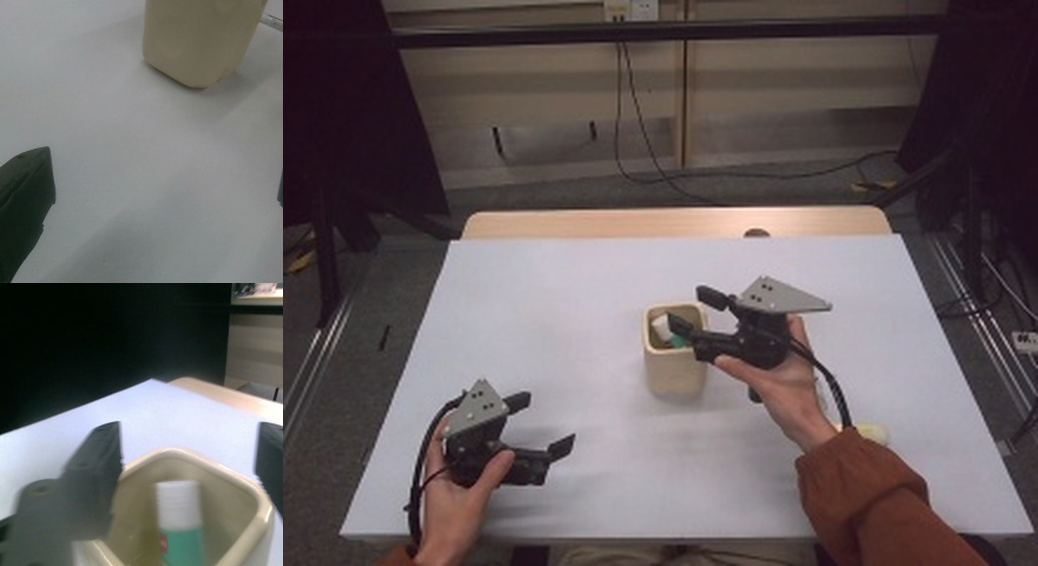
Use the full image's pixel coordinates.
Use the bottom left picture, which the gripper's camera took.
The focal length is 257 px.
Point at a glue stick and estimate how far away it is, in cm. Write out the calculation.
Pixel: (179, 518)
Edges: (159, 525), (202, 522)
Apparent size = sqrt((202 - 159)^2 + (525 - 522)^2) = 43 px
Actual size ≈ 2.3 cm
Depth = focal length * actual size / apparent size = 257 * 2.3 / 43 = 13.7 cm
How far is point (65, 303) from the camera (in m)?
0.734
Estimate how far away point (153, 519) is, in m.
0.176
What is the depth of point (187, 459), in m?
0.157
